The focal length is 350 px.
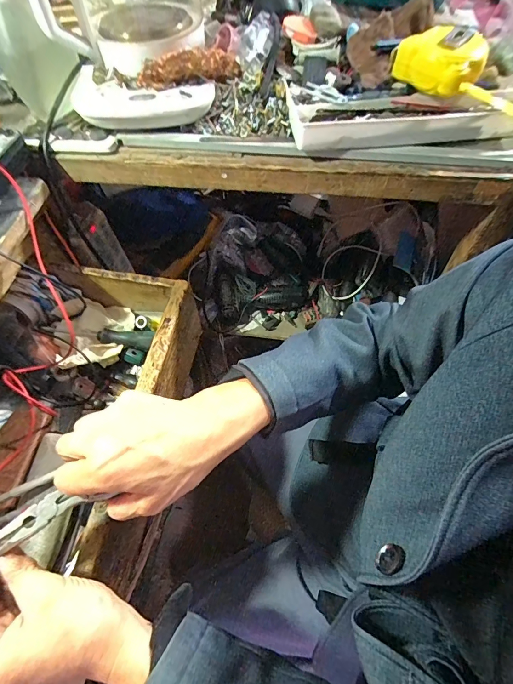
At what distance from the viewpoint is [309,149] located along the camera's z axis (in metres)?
0.41

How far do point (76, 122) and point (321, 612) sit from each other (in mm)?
687

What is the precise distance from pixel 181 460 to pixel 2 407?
1.090ft

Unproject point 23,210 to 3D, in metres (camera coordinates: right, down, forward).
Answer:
(-0.266, -0.148, 0.409)

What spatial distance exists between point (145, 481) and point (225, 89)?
453mm

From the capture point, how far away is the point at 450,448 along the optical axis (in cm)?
22.1

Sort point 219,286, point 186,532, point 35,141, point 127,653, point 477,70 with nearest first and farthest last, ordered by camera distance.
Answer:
point 127,653 → point 477,70 → point 35,141 → point 186,532 → point 219,286

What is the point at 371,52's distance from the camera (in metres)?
0.43

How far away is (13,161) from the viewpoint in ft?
1.40

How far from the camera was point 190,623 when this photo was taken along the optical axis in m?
0.28

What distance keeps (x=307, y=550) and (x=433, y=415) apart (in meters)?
0.34

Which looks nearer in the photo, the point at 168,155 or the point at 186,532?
the point at 168,155

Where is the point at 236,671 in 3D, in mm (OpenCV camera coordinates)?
(-16, 253, 253)

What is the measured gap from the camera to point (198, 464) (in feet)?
0.89

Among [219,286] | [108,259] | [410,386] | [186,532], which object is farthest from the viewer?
[219,286]

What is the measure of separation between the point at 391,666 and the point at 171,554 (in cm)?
37.2

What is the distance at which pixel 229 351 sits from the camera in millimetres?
1003

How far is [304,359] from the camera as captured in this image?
0.34 meters

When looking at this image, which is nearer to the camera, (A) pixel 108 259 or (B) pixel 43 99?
(B) pixel 43 99

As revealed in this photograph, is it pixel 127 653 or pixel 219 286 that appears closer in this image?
pixel 127 653

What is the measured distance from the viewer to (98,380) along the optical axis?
49.2cm

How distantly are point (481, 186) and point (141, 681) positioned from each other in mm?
545

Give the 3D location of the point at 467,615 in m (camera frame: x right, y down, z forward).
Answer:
(0.163, 0.211, 0.260)
